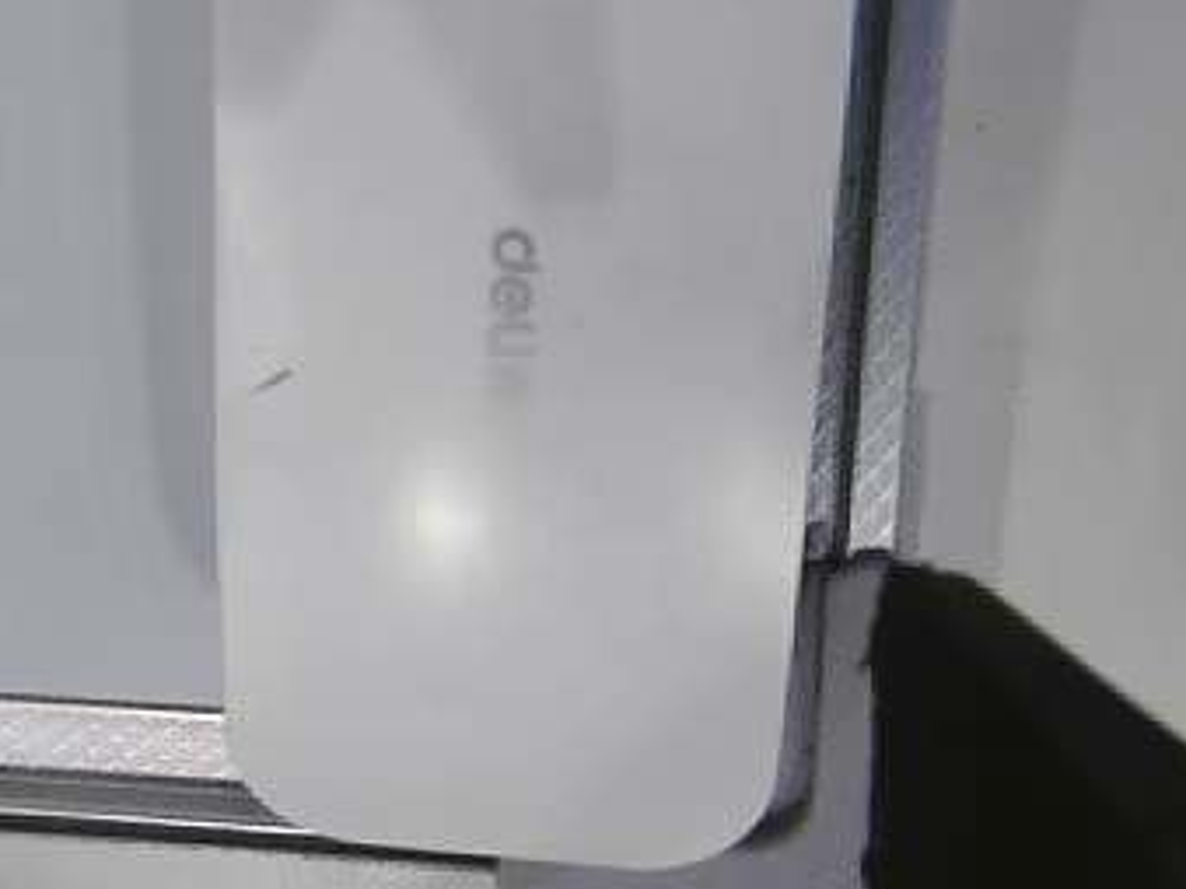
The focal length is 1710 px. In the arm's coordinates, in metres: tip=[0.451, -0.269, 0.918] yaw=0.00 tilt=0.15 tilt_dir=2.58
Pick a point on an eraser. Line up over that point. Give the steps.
Eraser: pixel (533, 229)
Going straight down, the gripper lands at: (468, 379)
Error right in the picture ≈ 0.006 m
Error up in the picture ≈ 0.016 m
Picture right, in the arm's axes = (cos(yaw), sin(yaw)) = (cos(0.00), sin(0.00)) = (1.000, 0.000)
Picture up, in the arm's axes = (-sin(yaw), cos(yaw)) = (0.000, 1.000)
Move = error right * picture right + error up * picture up = 0.006 * (1.000, 0.000) + 0.016 * (0.000, 1.000) = (0.006, 0.016) m
New position = tip + move = (0.451, -0.269) + (0.006, 0.016) = (0.457, -0.253) m
Length of the move = sqrt(0.006^2 + 0.016^2) = 0.017 m
Lined up before moving (within 0.02 m)? 0.017 < 0.02, so yes
